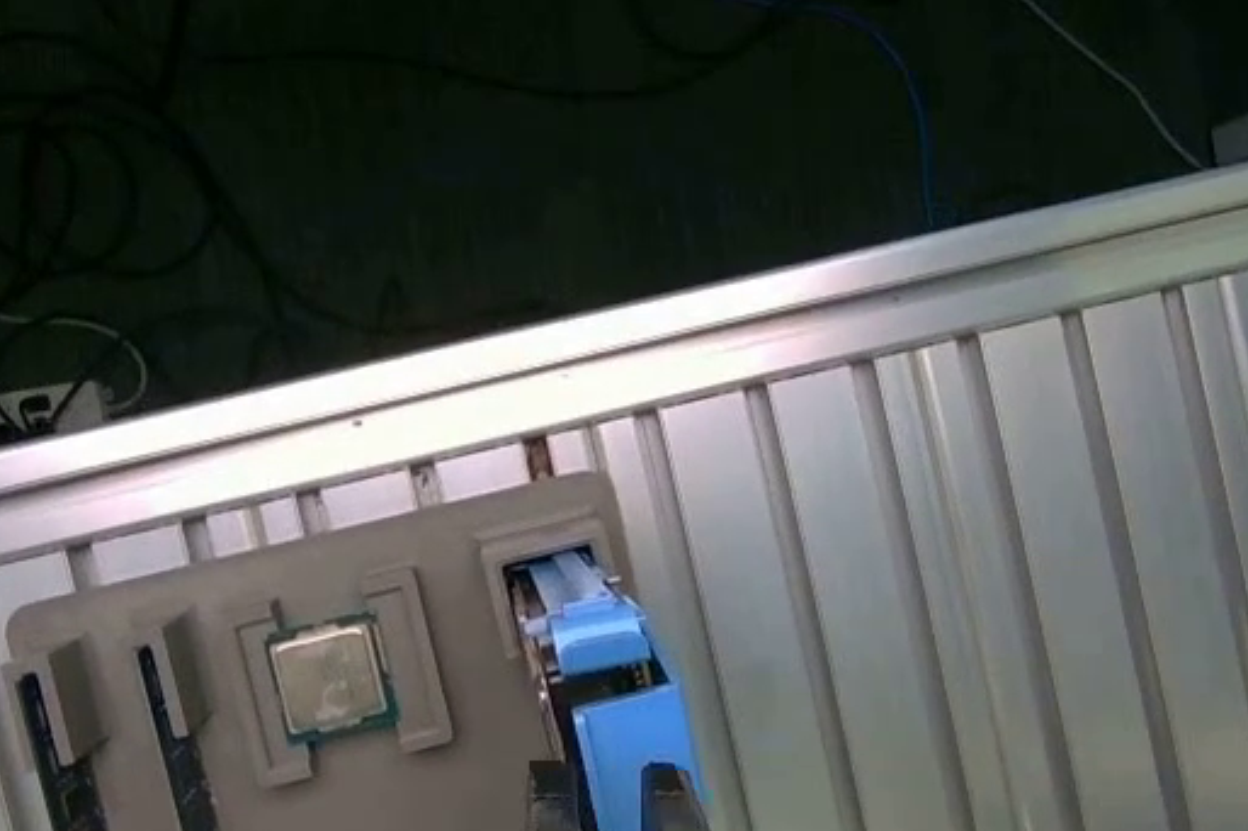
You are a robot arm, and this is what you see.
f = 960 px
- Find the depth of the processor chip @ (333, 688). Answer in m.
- Approximately 0.312 metres.
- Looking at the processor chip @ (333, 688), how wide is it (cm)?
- Approximately 3.4 centimetres.
